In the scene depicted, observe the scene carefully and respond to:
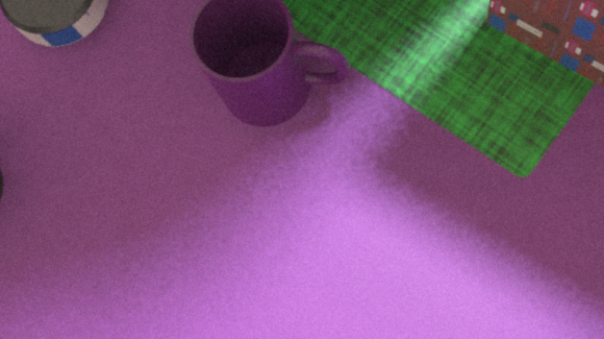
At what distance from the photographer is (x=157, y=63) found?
0.72 metres

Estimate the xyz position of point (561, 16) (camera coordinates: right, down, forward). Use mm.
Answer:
(184, -108, 603)

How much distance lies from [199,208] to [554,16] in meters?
0.30

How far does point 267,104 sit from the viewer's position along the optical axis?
0.64m

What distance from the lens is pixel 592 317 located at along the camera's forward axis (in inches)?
24.33

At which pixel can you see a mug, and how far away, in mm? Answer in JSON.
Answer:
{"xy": [249, 46], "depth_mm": 708}

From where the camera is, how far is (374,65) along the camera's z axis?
0.69 metres

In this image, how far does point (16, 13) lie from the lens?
71.0cm

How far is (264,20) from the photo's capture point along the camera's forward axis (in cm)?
66.4

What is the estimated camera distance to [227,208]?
0.68 m

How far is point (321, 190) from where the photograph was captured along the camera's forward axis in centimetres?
67.1

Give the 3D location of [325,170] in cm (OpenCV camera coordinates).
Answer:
(1.9, 0.1, 67.5)
